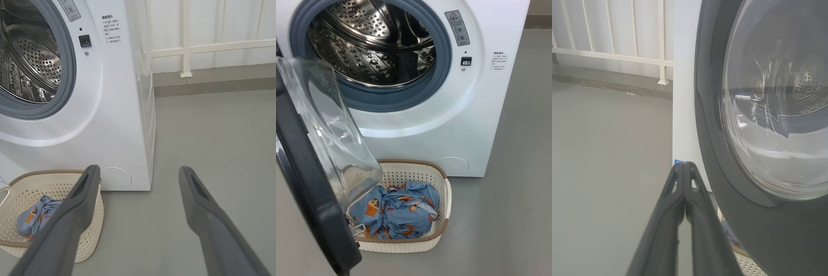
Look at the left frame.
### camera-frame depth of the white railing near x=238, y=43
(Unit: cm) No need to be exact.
105 cm

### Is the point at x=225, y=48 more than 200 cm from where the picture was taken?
no

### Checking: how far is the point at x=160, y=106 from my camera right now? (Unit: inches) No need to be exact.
43 in

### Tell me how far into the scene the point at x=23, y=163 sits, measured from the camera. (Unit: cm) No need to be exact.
59 cm

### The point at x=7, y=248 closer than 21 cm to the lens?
no

